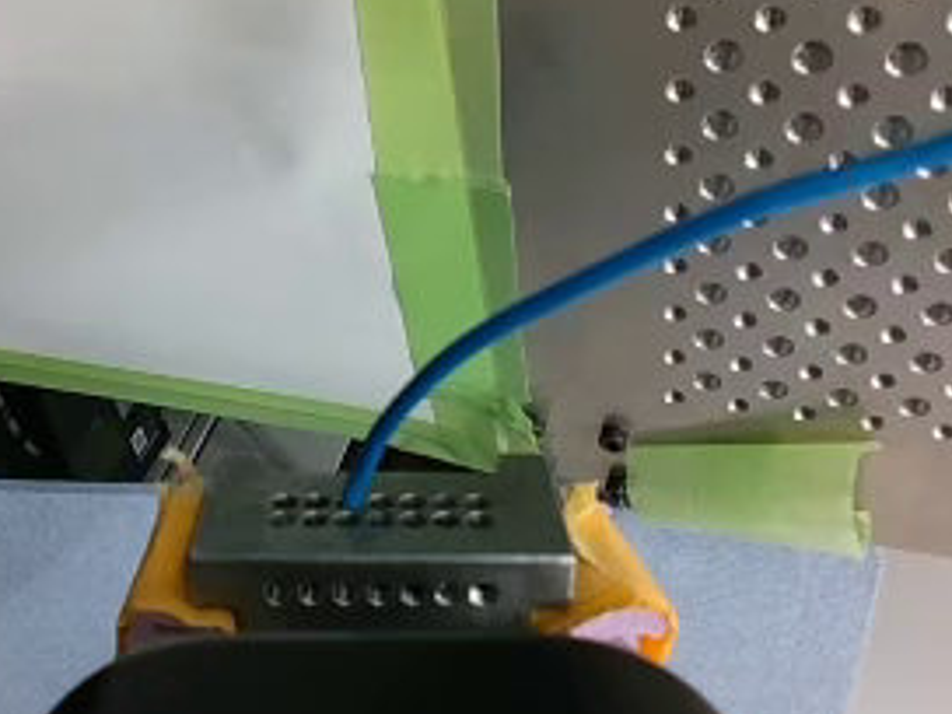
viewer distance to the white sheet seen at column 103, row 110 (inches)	14.1
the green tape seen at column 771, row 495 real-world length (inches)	3.0
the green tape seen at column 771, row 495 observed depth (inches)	14.2
